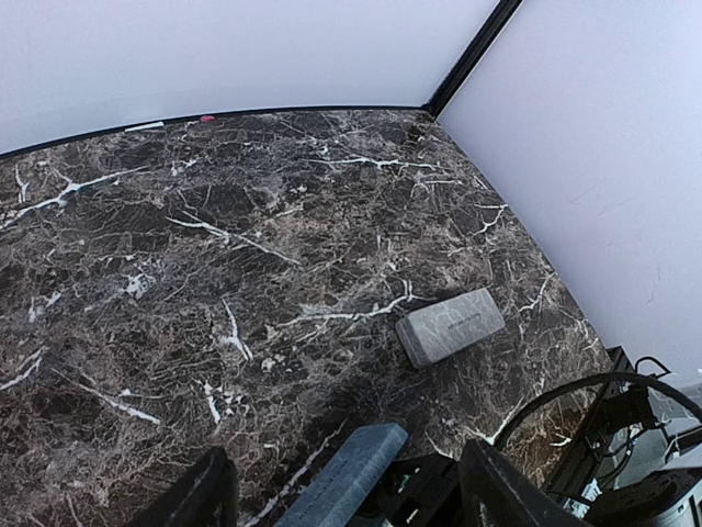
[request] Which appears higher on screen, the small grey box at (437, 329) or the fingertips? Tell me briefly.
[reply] In the frame, the small grey box at (437, 329) appears higher than the fingertips.
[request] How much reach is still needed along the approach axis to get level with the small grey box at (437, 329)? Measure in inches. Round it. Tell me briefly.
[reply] About 12 in.
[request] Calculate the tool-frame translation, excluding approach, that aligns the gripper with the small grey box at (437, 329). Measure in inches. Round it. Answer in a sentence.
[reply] In the gripper frame, pointing the fingers straight at the small grey box at (437, 329) calls for a shift of 4 in to the right and 6 in down.
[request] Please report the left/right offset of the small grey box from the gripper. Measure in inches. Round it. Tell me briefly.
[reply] For the small grey box: 4 in to the right.
